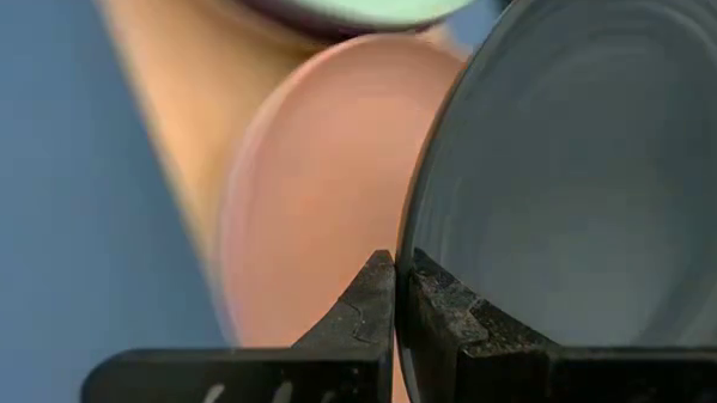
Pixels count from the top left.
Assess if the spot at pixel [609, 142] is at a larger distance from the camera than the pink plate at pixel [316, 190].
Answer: No
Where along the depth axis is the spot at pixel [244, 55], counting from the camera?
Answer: 190 millimetres
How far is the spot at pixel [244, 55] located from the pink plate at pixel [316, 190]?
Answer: 75 millimetres
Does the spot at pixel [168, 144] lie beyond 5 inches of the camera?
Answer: Yes
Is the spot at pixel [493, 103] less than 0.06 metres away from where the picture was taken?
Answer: No
